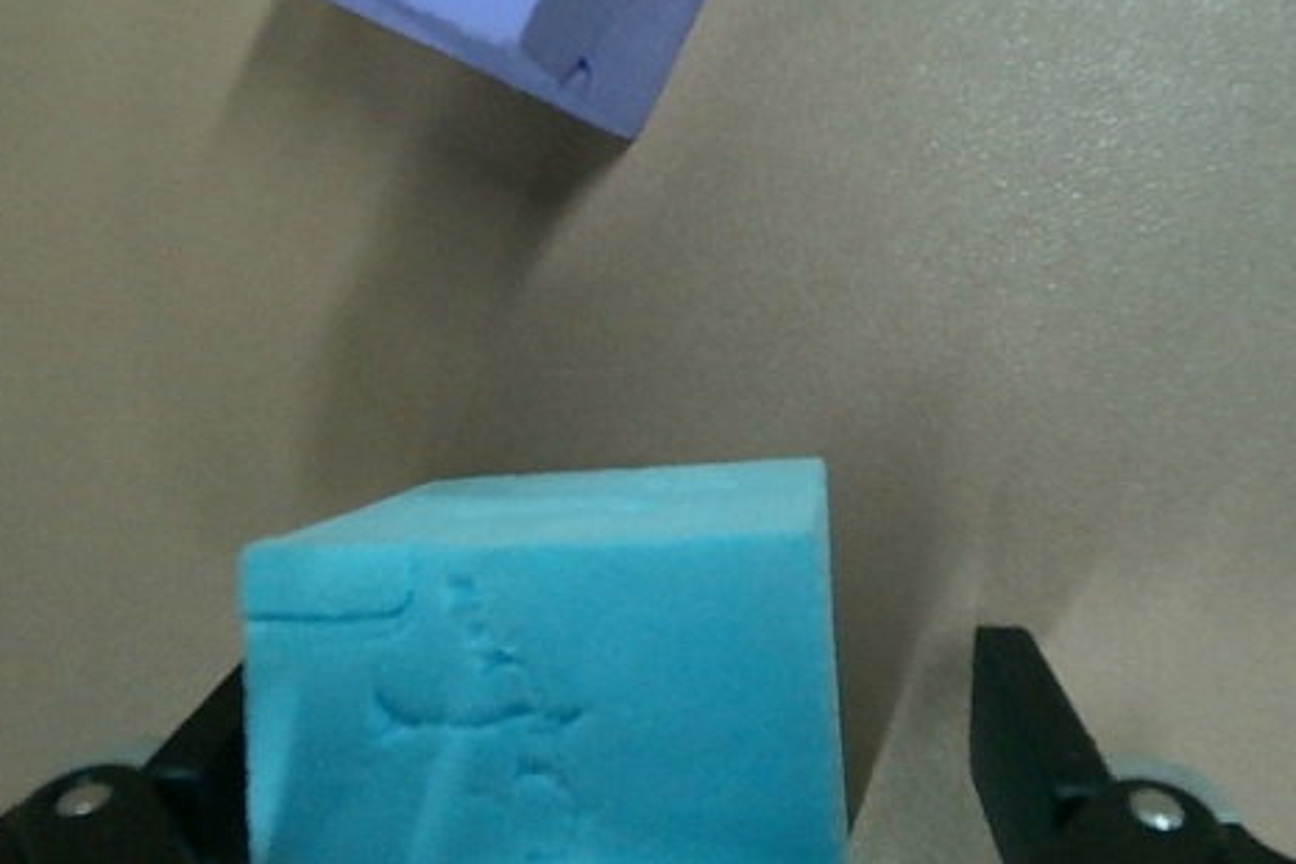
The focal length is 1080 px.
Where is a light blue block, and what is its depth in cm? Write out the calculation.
Pixel: (539, 695)
Endpoints: (249, 710), (834, 694)
Apparent size = sqrt((834 - 249)**2 + (710 - 694)**2) = 585 px
Real size ~ 6.1 cm
Depth = focal length * real size / apparent size = 1080 * 6.1 / 585 = 11.3 cm
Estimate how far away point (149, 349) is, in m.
0.18
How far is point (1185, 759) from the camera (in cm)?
15.6
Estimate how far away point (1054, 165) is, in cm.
16.2
